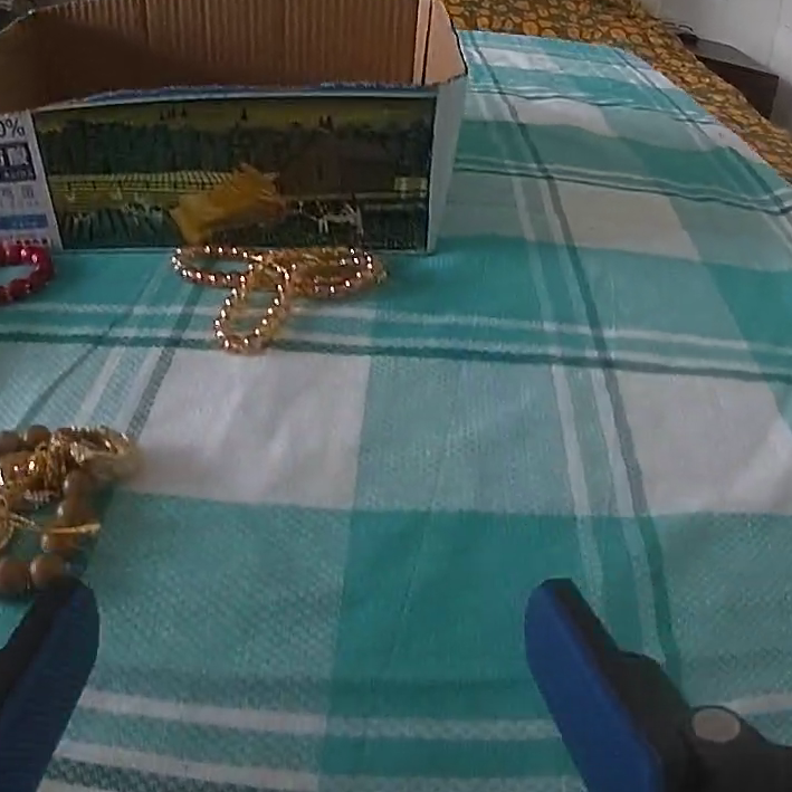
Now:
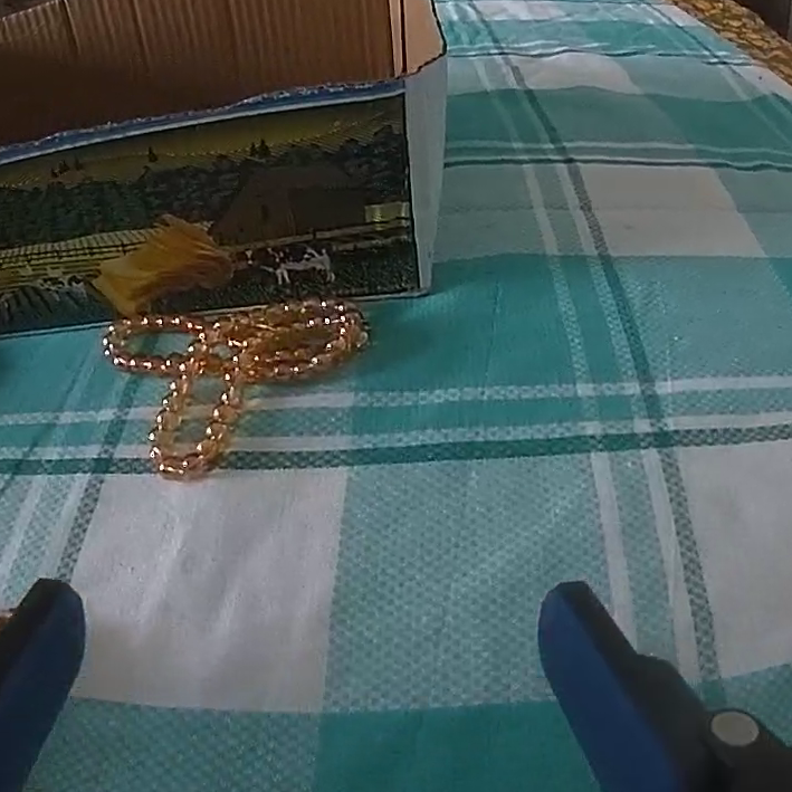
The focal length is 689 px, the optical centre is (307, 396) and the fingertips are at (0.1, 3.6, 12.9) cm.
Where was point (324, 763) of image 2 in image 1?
[354, 542]
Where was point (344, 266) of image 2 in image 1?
[372, 223]
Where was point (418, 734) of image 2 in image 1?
[425, 527]
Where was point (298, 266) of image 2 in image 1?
[336, 218]
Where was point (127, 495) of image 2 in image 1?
[195, 363]
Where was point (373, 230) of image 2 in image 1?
[398, 197]
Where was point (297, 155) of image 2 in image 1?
[352, 131]
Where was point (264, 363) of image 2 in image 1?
[307, 283]
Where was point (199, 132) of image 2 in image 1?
[282, 102]
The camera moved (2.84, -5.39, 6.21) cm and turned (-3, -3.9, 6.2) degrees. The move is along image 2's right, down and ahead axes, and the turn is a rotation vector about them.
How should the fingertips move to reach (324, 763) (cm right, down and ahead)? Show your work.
In image 1: (354, 542)
Lens distortion: too large to triangulate
Estimated depth ≈ 14.3 cm
Right of the camera ≈ 0.4 cm
Down from the camera ≈ 8.5 cm
From the fingertips = (right, down, depth) - fingertips = (0.4, 8.5, 14.3) - (0.1, 3.6, 12.9) = (0.3, 4.9, 1.4) cm
Is that point where the fingertips would close? no
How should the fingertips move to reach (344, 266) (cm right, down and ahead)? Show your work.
In image 1: (372, 223)
Lens distortion: small
Without the rotation = (372, 223) rotated by (3, 3.9, -6.2) degrees = (399, 174)
Shift in y = 174 - 266 = -92 px
Pixels from centre = 174 - 396 = -222 px
Depth = (focal length * move down - pixels from centre * move ahead) / shift = (689 * (-5.39) - (-222) * 6.21) / (-92) = (-3713.71 - (-1378.62)) / (-92) = -2335.09 / (-92) = 25.4 cm
Right of the camera = (x - centre x) * depth / focal length = (344 - 307) * 25.4 / 689 = 1.4 cm
Down from the camera = (y - centre y) * depth / focal length = (266 - 396) * 25.4 / 689 = -4.8 cm
From the fingertips = (right, down, depth) - fingertips = (1.4, -4.8, 25.4) - (0.1, 3.6, 12.9) = (1.3, -8.4, 12.5) cm
Is that point where the fingertips would close? no
